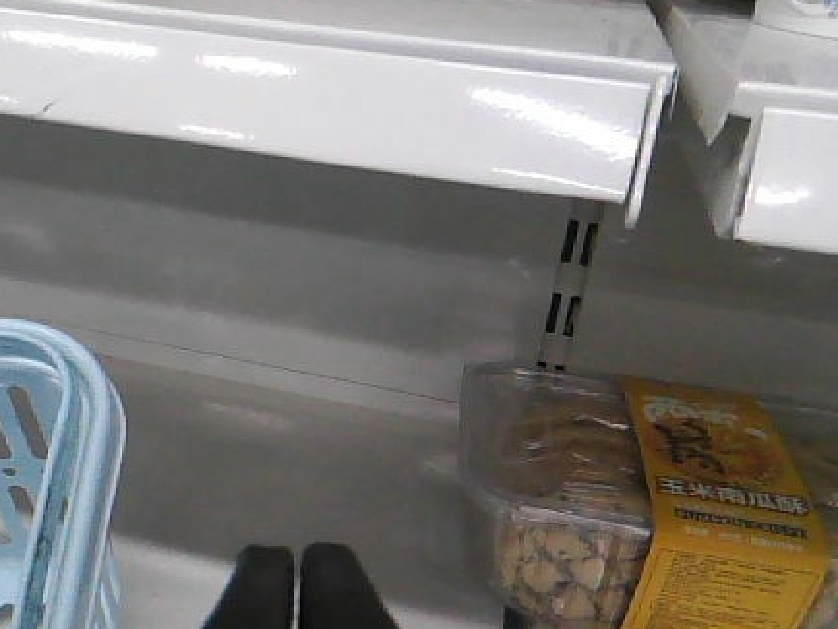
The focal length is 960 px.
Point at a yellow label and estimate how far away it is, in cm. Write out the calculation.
Location: (736, 566)
Opposite edges: (655, 526), (823, 532)
Span in the image = √((823 − 655)² + (532 − 526)²) = 168 px
Real span ≈ 7.2 cm
Distance = focal length × real span ÷ span in the image = 960 × 7.2 ÷ 168 = 41.1 cm
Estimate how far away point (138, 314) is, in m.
0.709
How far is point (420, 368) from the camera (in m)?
0.661
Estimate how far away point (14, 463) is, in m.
0.411
